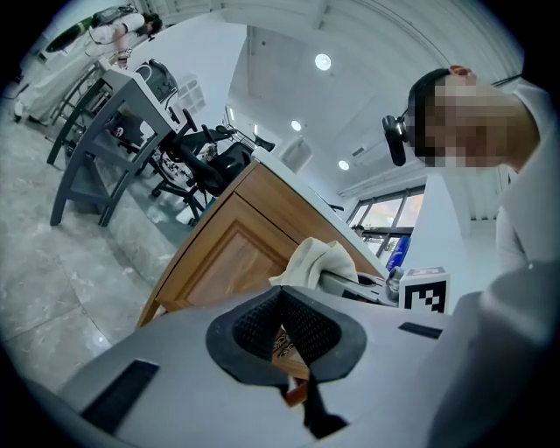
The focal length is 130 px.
**what is distance of the door panel at (233, 262) to the camera
a: 40.1 centimetres
b: 68.9 centimetres
c: 13.6 centimetres
d: 23.4 centimetres**
d

**Could you check if the cloth at (316, 262) is closer to the camera than 9 centimetres?
a: Yes
b: No**
b

**depth from camera for the spot at (168, 267)
a: 38.9 centimetres
b: 5.8 centimetres
c: 10.9 centimetres
d: 20.6 centimetres**
d

**Which sits closer to the camera, the spot at (206, 135) or the spot at (302, 143), in this frame?
a: the spot at (206, 135)
b: the spot at (302, 143)**
b

**i need the depth for the spot at (343, 241)
a: 13.6 centimetres
b: 26.5 centimetres**
b

**How far back from the lens is the spot at (259, 126)?
a: 2185.0 centimetres
b: 659.6 centimetres
c: 1200.5 centimetres**
b

